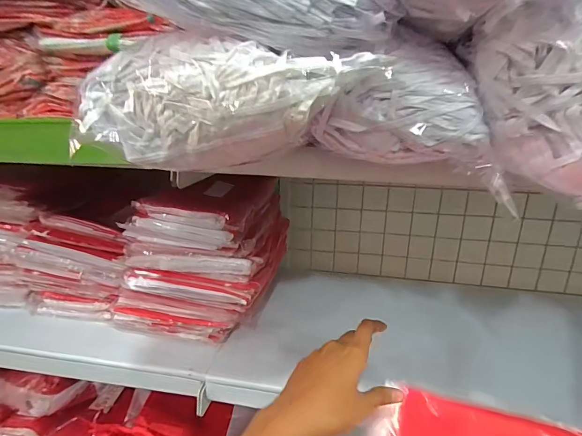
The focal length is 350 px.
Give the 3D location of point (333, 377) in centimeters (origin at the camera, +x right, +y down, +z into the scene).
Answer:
(3.7, 13.9, 30.7)

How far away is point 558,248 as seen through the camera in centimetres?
66.8

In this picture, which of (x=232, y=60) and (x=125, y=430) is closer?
(x=232, y=60)

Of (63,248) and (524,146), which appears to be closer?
(524,146)

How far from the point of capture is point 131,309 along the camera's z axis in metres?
0.516

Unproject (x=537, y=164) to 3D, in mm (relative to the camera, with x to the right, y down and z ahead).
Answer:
(160, -35, 229)

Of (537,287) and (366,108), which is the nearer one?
(366,108)

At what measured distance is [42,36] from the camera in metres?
0.407

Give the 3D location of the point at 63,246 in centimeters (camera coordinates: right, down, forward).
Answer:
(-34.6, 4.4, 53.8)

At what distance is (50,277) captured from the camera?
0.565 metres

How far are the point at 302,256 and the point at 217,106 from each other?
2.005ft

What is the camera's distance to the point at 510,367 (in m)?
0.477

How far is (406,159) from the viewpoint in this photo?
25.0 cm

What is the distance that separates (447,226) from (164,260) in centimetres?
53.2

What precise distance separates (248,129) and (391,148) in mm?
102

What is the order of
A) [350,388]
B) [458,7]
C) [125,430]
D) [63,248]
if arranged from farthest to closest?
1. [125,430]
2. [63,248]
3. [350,388]
4. [458,7]

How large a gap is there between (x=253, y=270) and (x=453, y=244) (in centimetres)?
44.2

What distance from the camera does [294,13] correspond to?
181mm

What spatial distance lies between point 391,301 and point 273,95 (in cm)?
52.0

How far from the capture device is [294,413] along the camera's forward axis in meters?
0.279

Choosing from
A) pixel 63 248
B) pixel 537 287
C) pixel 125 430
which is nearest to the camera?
pixel 63 248

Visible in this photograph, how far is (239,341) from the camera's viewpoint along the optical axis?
20.60 inches

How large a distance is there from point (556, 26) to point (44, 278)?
2.227ft
